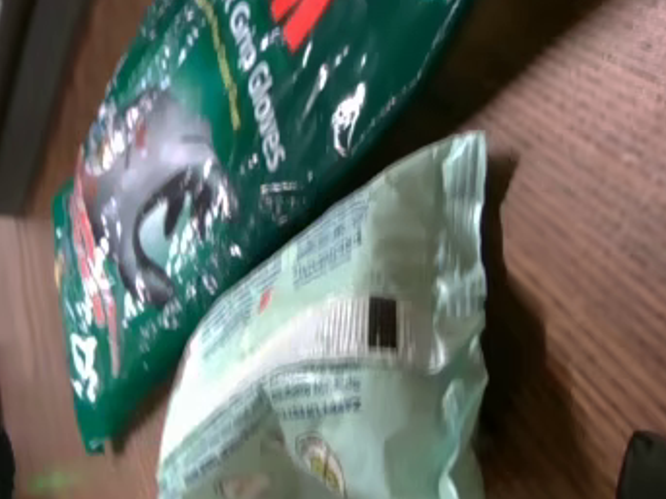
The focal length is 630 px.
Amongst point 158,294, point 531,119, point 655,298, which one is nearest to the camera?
point 655,298

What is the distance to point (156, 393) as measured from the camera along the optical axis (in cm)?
25.2

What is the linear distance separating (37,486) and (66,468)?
5.9 centimetres

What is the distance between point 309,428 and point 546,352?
0.151ft

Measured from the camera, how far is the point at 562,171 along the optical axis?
0.12m

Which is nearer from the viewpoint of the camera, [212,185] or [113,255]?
[212,185]

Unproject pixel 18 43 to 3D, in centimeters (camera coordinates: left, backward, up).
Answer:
(20.0, -38.9, 13.1)

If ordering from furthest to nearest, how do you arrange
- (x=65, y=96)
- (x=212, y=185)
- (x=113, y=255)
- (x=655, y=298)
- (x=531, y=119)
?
(x=65, y=96), (x=113, y=255), (x=212, y=185), (x=531, y=119), (x=655, y=298)

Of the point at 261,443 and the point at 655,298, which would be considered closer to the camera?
the point at 655,298

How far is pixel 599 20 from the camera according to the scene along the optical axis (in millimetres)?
115

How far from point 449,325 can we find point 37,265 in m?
0.37

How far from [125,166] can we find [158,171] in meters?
0.03

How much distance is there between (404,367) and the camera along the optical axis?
10.8cm

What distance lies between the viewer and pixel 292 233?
0.577 feet

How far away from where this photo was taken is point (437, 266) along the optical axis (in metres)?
0.12

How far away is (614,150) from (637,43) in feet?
0.06

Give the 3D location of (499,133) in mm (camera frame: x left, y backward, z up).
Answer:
(-35, -131, 24)

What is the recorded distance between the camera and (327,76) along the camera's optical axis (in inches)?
6.19

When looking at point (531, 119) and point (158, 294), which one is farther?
point (158, 294)

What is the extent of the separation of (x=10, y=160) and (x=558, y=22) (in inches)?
16.65

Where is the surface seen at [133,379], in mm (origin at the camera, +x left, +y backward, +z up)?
(77, -240, -50)

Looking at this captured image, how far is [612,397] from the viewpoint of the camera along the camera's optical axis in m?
0.11

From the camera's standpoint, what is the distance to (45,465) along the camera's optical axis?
0.36 meters
